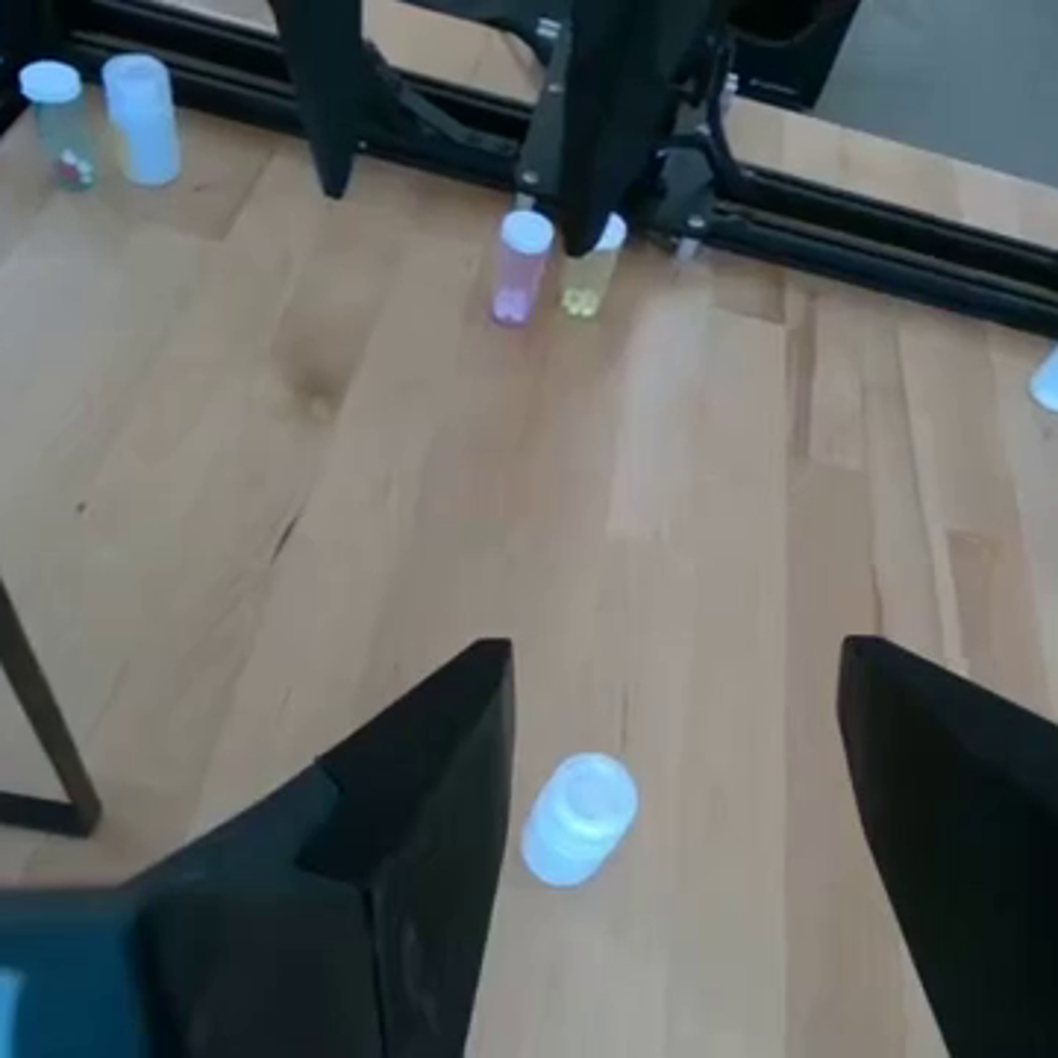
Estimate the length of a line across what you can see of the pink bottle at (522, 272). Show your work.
Actual size ≈ 6.3 cm
Endpoints: (516, 323), (530, 212)
Size in the image = sqrt((530 - 516)^2 + (323 - 212)^2) = 112 px
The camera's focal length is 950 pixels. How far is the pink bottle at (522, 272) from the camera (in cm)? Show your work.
Depth = focal length * actual size / size in the image = 950 * 6.3 / 112 = 53.4 cm
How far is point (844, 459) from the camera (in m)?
0.54
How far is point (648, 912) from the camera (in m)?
0.37
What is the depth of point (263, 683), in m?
0.39
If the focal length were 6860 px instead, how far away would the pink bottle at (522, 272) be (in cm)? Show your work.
Depth = focal length * actual size / size in the image = 6860 * 6.3 / 112 = 385.9 cm
